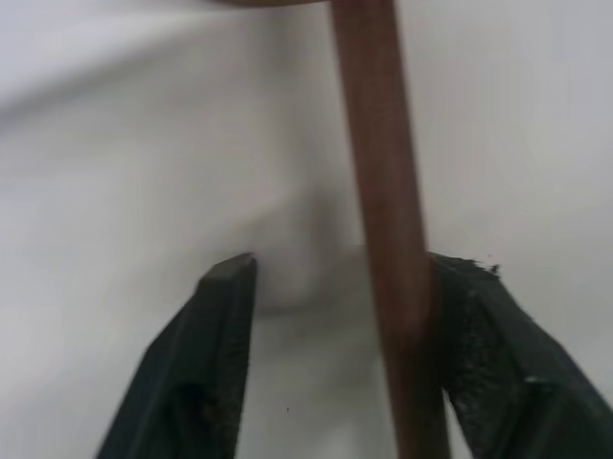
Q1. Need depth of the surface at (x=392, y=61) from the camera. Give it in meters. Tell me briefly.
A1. The surface at (x=392, y=61) appears at a camera distance of 0.070 m.

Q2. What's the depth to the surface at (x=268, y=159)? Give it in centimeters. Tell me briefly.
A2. From where the picture was taken, the surface at (x=268, y=159) is about 11.3 cm away.

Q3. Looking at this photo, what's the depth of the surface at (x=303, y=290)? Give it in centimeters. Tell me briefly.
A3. The surface at (x=303, y=290) sits 11.4 cm from the camera.

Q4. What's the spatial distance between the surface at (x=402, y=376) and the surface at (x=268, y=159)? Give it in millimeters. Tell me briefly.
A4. The straight-line distance between the surface at (x=402, y=376) and the surface at (x=268, y=159) is 70 mm.

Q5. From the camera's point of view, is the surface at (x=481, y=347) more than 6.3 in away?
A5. no

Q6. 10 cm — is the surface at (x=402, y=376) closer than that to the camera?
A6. yes

